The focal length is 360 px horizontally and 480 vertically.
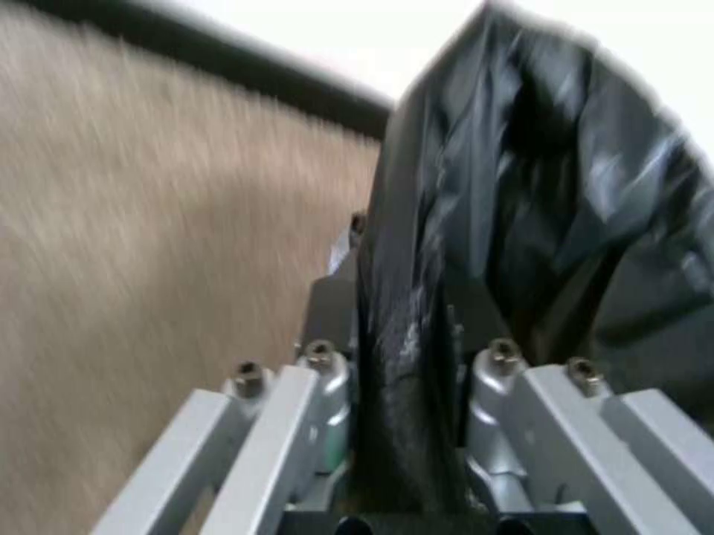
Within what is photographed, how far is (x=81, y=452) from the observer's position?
247mm

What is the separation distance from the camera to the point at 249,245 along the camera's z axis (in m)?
0.356

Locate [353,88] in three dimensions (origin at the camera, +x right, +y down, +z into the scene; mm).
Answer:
(-2, -158, 418)

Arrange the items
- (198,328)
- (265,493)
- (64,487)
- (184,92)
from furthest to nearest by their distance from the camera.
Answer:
(184,92) > (198,328) > (64,487) > (265,493)

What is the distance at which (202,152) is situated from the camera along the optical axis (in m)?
0.367

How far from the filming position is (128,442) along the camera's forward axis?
0.260m

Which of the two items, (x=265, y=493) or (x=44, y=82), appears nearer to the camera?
(x=265, y=493)

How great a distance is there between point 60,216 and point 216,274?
0.413ft

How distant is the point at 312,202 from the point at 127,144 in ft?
0.604

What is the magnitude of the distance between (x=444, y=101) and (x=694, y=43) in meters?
0.473

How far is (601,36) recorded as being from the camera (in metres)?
0.392

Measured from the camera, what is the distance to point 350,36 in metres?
0.373

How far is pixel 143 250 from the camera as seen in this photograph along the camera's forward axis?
12.21 inches

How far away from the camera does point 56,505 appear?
0.764 feet

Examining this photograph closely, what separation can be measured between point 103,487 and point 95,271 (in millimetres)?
125

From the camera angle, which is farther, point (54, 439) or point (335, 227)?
point (335, 227)

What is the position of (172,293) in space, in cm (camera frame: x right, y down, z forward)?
(-15.6, 1.5, 30.8)

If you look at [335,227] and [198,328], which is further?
[335,227]

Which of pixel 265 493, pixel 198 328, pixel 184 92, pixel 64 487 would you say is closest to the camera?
pixel 265 493

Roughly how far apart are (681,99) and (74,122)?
687mm

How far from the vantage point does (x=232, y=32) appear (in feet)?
1.187

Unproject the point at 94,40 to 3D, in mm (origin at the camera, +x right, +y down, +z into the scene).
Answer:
(-260, -172, 355)

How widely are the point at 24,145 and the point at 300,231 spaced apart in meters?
0.242
